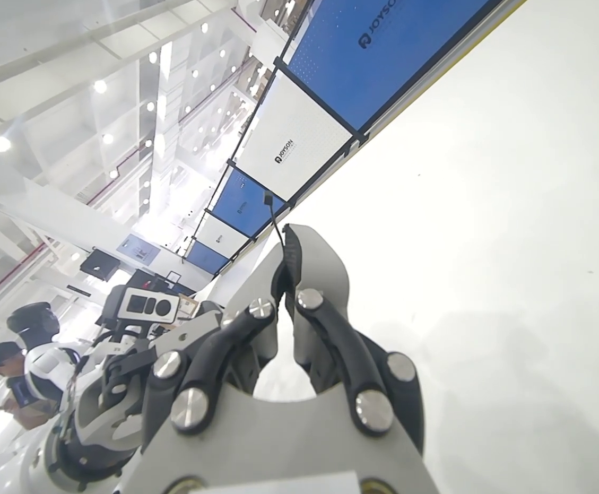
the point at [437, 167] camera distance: 27.2 cm
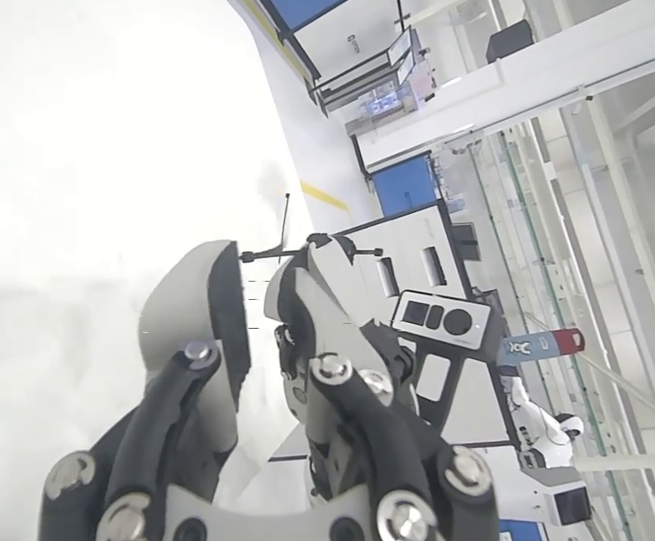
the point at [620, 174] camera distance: 354.9 cm
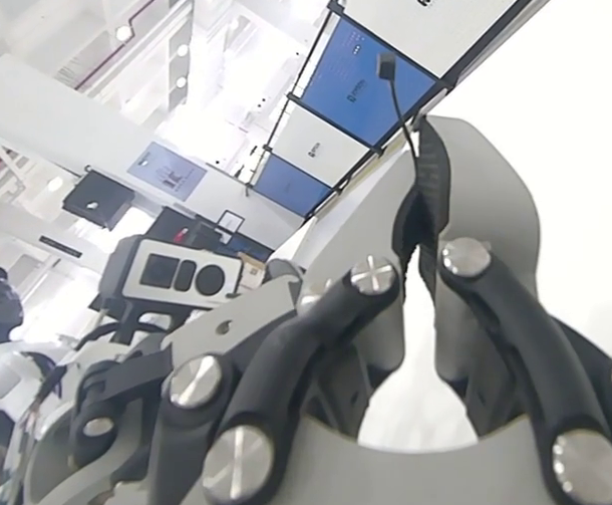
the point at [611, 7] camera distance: 29.1 cm
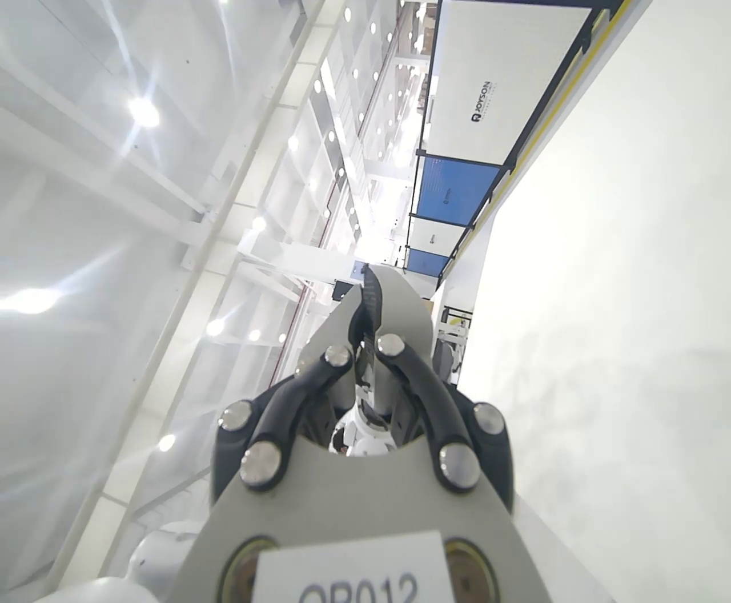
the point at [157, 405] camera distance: 535.0 cm
